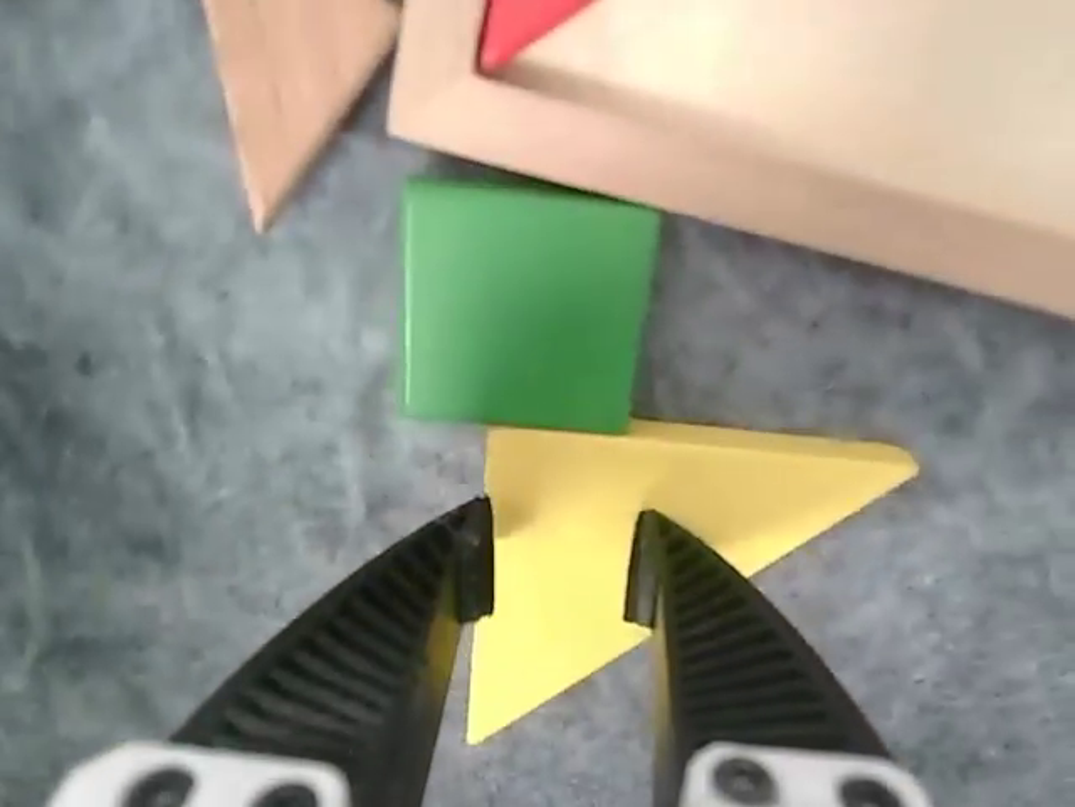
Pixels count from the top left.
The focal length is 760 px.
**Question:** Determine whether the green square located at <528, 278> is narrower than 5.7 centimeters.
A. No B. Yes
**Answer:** B.

